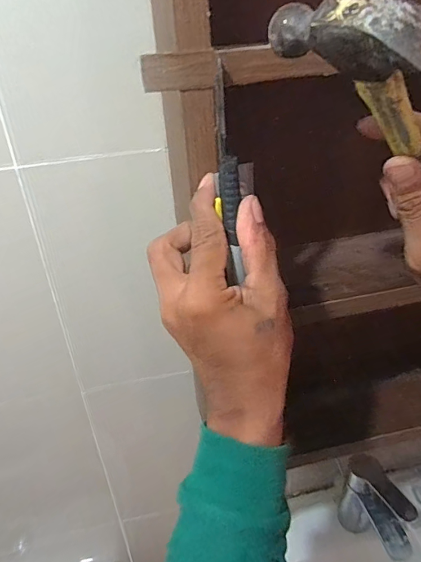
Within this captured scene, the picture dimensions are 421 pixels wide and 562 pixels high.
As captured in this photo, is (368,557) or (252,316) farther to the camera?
(368,557)

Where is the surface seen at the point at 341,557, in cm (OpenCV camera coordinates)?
(22.0, 46.3, 71.5)

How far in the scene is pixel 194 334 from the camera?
270 mm

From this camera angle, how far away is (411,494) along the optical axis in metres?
0.73

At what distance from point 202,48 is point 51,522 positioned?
2.848 ft

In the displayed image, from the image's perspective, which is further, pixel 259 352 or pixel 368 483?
pixel 368 483

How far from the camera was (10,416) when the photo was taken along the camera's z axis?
32.50 inches

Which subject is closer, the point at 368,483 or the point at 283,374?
the point at 283,374

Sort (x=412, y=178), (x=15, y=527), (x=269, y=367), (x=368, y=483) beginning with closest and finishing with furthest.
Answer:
(x=412, y=178) → (x=269, y=367) → (x=368, y=483) → (x=15, y=527)

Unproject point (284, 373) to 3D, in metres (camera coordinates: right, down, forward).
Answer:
(0.050, 0.063, 0.290)

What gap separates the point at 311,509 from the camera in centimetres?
74.1

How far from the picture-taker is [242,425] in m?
0.28

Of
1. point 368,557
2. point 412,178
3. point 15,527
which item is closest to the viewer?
point 412,178

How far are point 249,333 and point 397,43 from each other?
170mm

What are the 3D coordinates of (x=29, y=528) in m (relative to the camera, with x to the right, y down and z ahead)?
(-0.345, 0.470, 0.798)

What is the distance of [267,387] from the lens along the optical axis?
282 millimetres

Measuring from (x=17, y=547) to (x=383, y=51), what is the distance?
0.95 metres

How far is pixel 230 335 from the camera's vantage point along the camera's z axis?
0.27 metres

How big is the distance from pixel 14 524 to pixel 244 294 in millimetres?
788

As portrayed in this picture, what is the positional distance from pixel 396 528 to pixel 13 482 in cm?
68.0

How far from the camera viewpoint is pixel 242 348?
0.27 meters

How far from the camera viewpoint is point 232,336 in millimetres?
268
